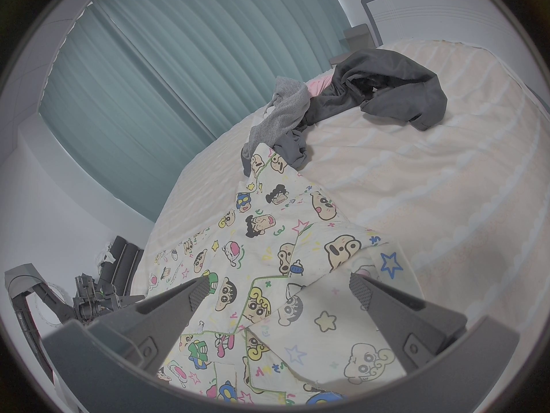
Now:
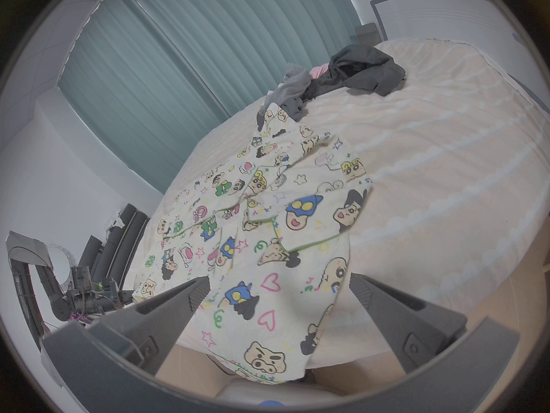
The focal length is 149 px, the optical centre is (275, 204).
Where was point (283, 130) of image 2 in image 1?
[281, 188]
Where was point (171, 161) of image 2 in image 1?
[158, 188]
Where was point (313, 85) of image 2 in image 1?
[314, 106]
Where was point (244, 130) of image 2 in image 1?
[228, 168]
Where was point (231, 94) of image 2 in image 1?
[215, 113]
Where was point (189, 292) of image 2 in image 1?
on the gripper
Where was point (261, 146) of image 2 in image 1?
[251, 215]
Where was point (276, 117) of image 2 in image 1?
[268, 165]
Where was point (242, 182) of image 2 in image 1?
[230, 289]
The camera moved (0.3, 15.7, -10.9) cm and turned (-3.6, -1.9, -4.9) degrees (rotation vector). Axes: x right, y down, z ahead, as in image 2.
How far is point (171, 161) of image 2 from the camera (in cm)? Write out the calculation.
Match in image 1: (158, 188)
Lens distortion: too large to triangulate
Estimated depth ≈ 169.9 cm
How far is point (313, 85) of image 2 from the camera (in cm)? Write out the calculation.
Match in image 1: (314, 106)
Lens distortion: too large to triangulate
Estimated depth ≈ 47.5 cm
